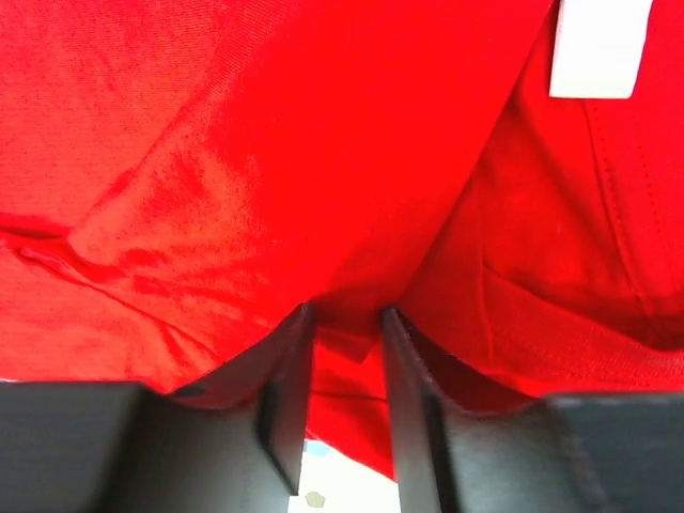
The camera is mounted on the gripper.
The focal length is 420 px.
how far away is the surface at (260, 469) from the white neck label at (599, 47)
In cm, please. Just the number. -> 10.3
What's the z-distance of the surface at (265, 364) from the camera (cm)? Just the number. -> 9.0
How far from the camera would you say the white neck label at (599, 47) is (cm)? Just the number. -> 8.7
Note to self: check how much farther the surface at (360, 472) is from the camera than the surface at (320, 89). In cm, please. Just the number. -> 7.9
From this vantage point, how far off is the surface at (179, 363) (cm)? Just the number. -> 19.0
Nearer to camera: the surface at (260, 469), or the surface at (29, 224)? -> surface at (260, 469)
